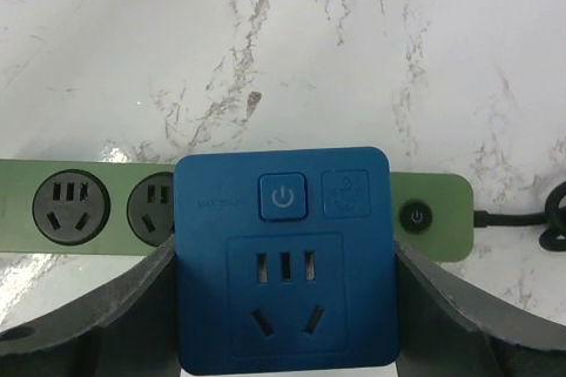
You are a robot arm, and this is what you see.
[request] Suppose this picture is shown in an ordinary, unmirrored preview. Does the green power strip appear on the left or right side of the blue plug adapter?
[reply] Left
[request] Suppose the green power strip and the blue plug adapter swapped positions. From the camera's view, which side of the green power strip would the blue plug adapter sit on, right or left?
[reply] Left
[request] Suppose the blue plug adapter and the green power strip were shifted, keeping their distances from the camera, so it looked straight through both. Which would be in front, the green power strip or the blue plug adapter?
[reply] The blue plug adapter
